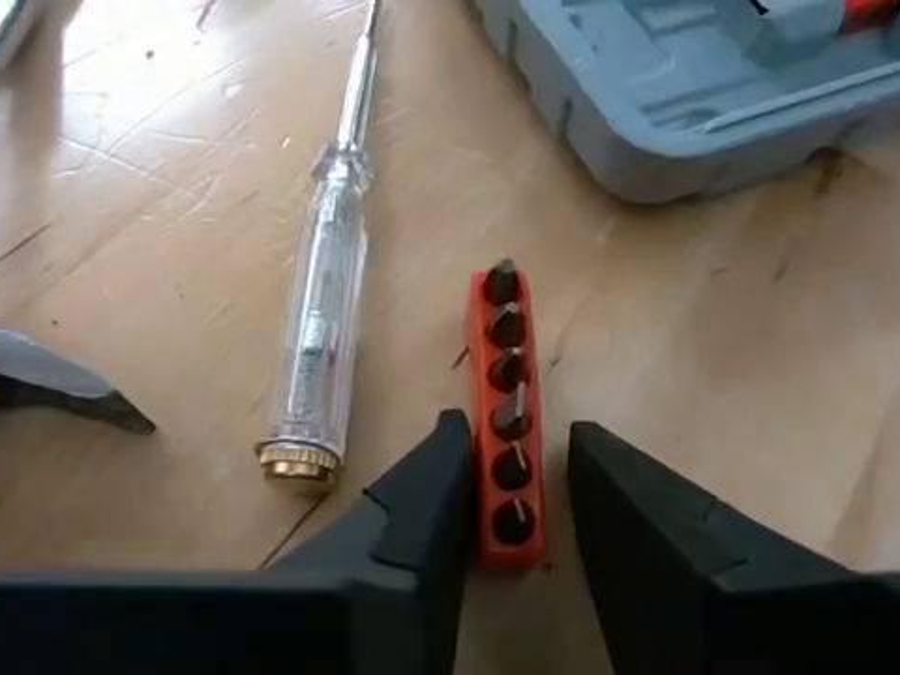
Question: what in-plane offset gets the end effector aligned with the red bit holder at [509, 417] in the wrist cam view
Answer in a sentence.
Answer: The sideways and vertical offset from the gripper's axis to the red bit holder at [509, 417] is 0.2 centimeters left and 1.0 centimeters up.

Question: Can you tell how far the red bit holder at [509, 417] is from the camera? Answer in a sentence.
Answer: In camera coordinates, the red bit holder at [509, 417] has a depth of 9.9 centimeters.

